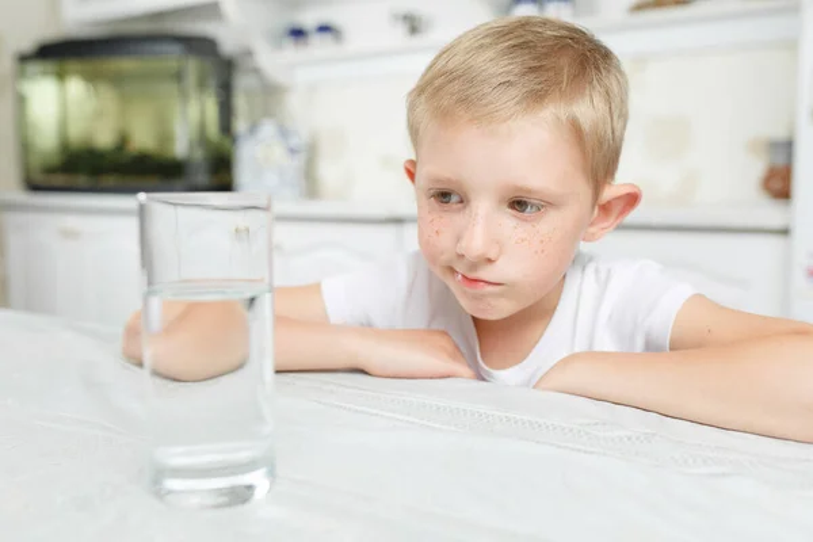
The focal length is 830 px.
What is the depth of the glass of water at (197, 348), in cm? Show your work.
Endpoints: (203, 192), (209, 506)
True span ≈ 15.4 cm
Span in the image = sqrt((209 - 203)^2 + (506 - 192)^2) = 314 px
Distance = focal length * true span / span in the image = 830 * 15.4 / 314 = 40.7 cm
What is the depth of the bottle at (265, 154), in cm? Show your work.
Endpoints: (273, 118), (273, 198)
True span ≈ 26.1 cm
Span in the image = 198 - 118 = 80 px
Distance = focal length * true span / span in the image = 830 * 26.1 / 80 = 270.8 cm
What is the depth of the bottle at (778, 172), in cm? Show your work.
Endpoints: (778, 139), (775, 199)
True span ≈ 14.2 cm
Span in the image = sqrt((778 - 775)^2 + (199 - 139)^2) = 60 px
Distance = focal length * true span / span in the image = 830 * 14.2 / 60 = 196.4 cm
